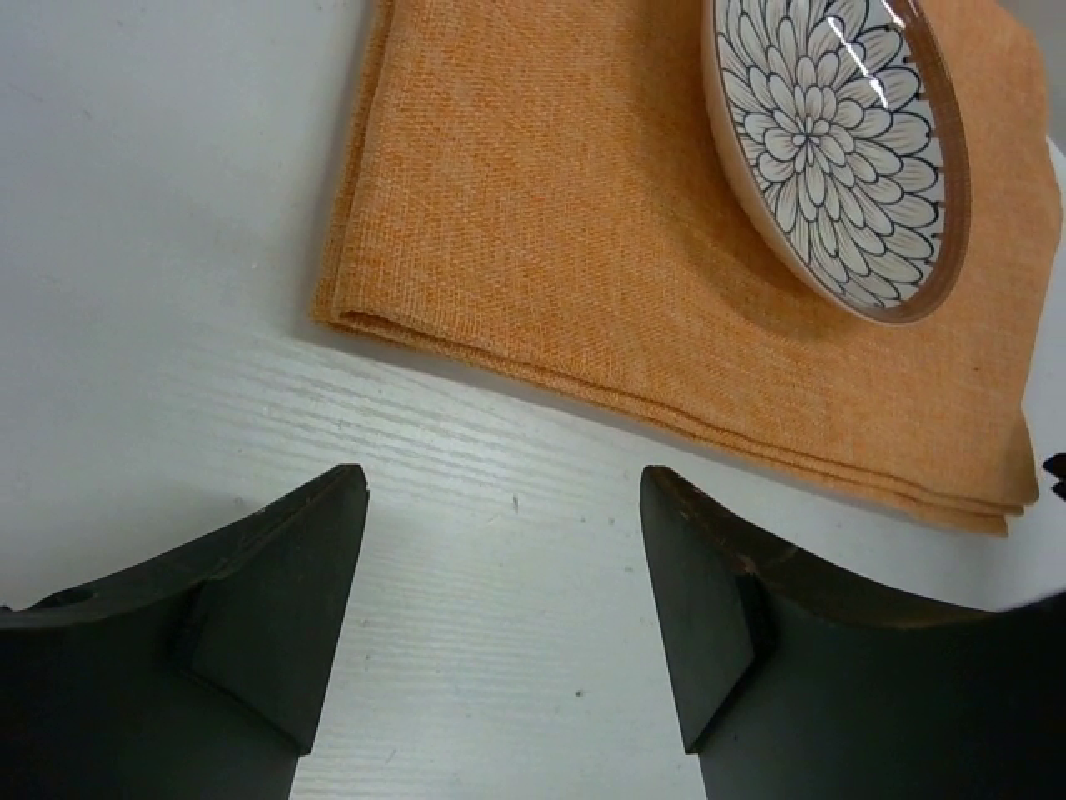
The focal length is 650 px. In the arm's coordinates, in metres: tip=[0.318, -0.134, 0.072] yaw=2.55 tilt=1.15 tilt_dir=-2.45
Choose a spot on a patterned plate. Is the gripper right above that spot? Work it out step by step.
Patterned plate: at (830, 99)
Spot straight below the gripper: (404, 494)
Error right in the image ≈ 0.220 m
Error up in the image ≈ 0.209 m
Image right, in the arm's axes = (cos(yaw), sin(yaw)) = (cos(2.55), sin(2.55)) = (-0.830, 0.558)
Image up, in the arm's axes = (-sin(yaw), cos(yaw)) = (-0.558, -0.830)
Move = error right × image right + error up × image up = 0.220 × (-0.830, 0.558) + 0.209 × (-0.558, -0.830) = (-0.299, -0.051) m
New position = tip + move = (0.318, -0.134) + (-0.299, -0.051) = (0.019, -0.185) m
Length of the move = √((-0.299)² + (-0.051)²) = 0.303 m
Lined up (within 0.02 m)? 0.303 ≥ 0.02, so no
